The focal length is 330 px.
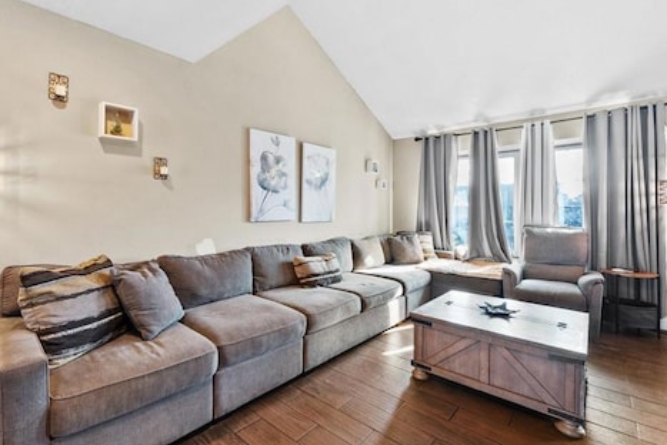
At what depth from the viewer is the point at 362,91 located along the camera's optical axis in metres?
4.61

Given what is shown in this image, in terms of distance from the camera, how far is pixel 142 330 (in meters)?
1.65

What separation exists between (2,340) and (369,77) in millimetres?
4293

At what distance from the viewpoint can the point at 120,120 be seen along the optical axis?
2.11m

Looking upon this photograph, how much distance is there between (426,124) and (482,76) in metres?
1.12

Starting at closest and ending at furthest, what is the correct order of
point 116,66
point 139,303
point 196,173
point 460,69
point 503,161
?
point 139,303, point 116,66, point 196,173, point 460,69, point 503,161

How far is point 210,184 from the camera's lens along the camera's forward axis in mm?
2752

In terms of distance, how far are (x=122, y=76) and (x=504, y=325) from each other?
3.07 metres

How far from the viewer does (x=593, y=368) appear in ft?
9.34

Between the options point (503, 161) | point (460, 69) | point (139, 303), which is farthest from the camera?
point (503, 161)

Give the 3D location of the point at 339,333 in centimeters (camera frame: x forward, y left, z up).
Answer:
(264, -1, -86)

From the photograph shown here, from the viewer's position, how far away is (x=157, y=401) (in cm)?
147

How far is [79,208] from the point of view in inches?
76.8

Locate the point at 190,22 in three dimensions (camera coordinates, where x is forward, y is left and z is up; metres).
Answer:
(2.15, 1.01, 1.41)

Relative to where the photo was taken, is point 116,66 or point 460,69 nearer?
point 116,66

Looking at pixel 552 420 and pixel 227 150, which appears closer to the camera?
pixel 552 420

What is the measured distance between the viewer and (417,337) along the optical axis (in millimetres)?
2480

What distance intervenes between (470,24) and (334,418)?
3.54 meters

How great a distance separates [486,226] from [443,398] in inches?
117

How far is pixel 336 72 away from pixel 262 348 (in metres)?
3.58

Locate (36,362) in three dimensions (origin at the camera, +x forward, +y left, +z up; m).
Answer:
(1.09, 1.10, -0.52)

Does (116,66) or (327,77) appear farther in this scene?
(327,77)

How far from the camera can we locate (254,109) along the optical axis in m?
3.13
